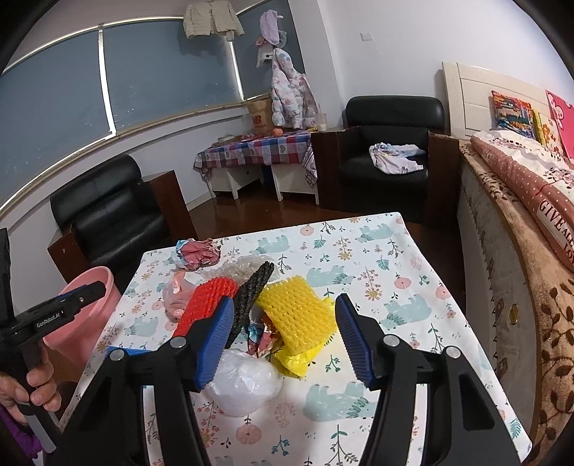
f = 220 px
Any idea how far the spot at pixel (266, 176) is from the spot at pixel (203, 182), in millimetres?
Approx. 672 mm
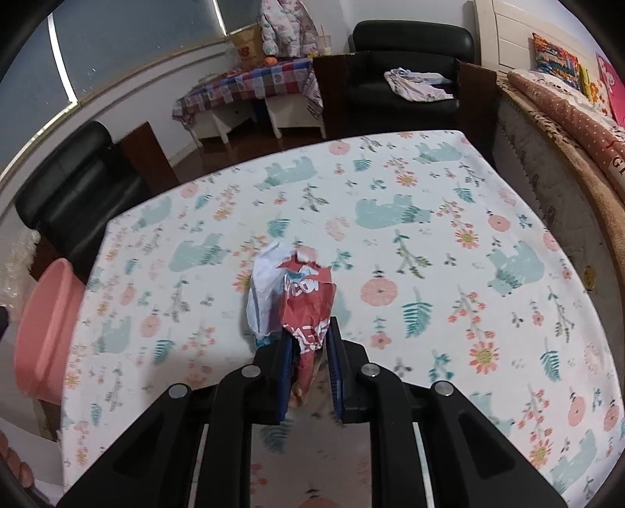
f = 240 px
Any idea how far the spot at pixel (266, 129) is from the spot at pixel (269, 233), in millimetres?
Approx. 1841 mm
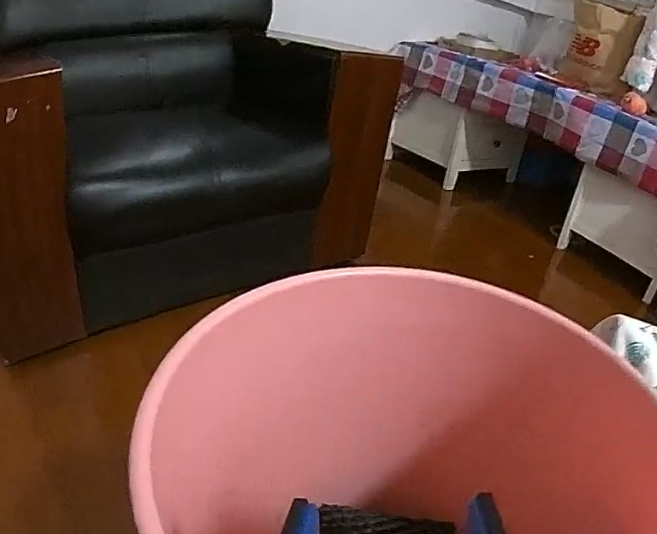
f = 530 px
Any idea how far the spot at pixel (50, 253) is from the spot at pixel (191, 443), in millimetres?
Approx. 787 mm
